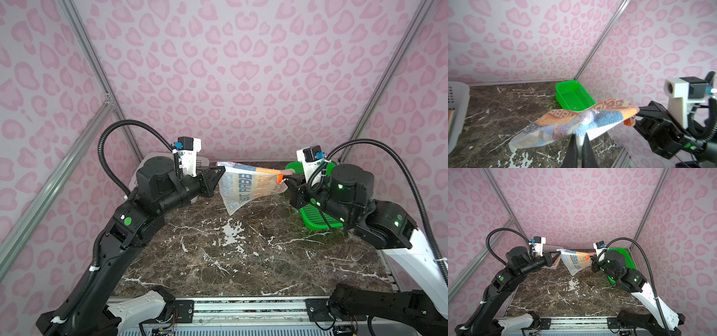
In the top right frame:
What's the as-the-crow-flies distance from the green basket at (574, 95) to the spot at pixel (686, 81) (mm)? 711 mm
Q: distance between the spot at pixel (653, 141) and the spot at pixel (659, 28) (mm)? 658 mm
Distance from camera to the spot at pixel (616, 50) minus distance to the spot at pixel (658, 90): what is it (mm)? 150 mm
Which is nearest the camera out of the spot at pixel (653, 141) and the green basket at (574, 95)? The spot at pixel (653, 141)
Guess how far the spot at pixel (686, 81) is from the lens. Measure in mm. 167 mm
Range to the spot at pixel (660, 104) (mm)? 240 mm
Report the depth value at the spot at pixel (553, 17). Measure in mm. 509 mm
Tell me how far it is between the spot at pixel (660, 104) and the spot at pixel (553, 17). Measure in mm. 584 mm
